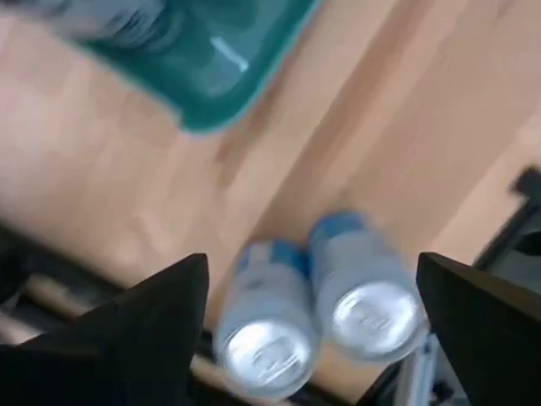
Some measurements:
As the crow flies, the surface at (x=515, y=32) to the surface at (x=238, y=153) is 23.1 centimeters.
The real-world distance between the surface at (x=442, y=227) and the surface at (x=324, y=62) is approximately 17.2 centimeters.
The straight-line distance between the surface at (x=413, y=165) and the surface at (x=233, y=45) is 17.1 centimeters.
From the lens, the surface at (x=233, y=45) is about 27.5 centimeters away.
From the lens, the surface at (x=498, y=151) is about 29.4 centimeters away.
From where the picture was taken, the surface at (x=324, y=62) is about 27.9 centimeters away.
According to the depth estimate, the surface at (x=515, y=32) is 26.9 centimeters from the camera.
